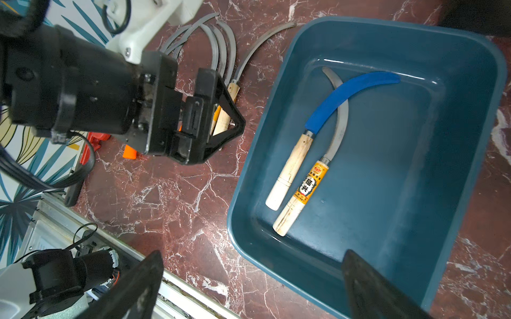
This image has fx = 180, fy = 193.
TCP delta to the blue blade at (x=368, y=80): 189 mm to the right, 62 mm up, 253 mm forward
